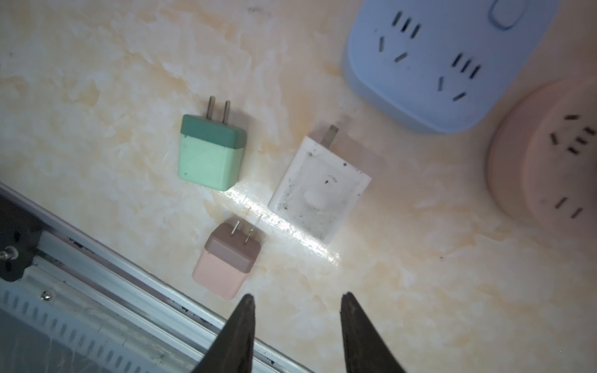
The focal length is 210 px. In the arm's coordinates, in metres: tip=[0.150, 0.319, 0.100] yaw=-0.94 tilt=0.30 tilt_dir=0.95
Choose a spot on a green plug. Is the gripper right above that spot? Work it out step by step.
Green plug: pixel (212, 141)
Where the gripper would land: (304, 228)
Error right in the image ≈ -0.063 m
Error up in the image ≈ 0.070 m
Image right, in the arm's axes = (cos(yaw), sin(yaw)) = (cos(-0.94), sin(-0.94)) = (0.590, -0.808)
Image up, in the arm's axes = (-sin(yaw), cos(yaw)) = (0.808, 0.590)
Move = error right × image right + error up × image up = -0.063 × (0.590, -0.808) + 0.070 × (0.808, 0.590) = (0.019, 0.092) m
New position = tip + move = (0.150, 0.319) + (0.019, 0.092) = (0.169, 0.411) m
Distance to move = √(0.019² + 0.092²) = 0.094 m
Lined up (within 0.02 m)? 0.094 ≥ 0.02, so no
